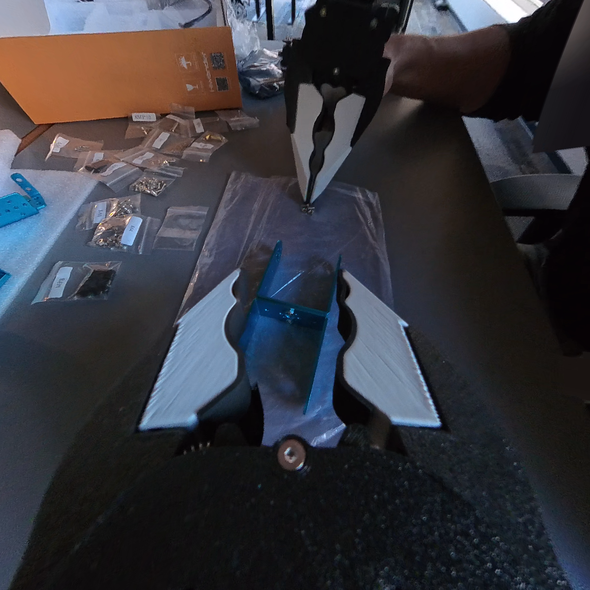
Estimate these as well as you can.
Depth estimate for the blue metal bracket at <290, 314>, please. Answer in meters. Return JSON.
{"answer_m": 0.183}
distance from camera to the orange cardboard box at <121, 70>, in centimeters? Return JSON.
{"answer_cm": 30.9}
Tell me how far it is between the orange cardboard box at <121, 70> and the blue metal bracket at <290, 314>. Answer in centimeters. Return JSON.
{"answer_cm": 38.5}
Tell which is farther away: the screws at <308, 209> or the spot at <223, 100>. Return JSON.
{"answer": "spot at <223, 100>"}
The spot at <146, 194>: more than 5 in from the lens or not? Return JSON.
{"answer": true}
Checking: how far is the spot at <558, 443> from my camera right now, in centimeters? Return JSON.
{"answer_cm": 15.8}
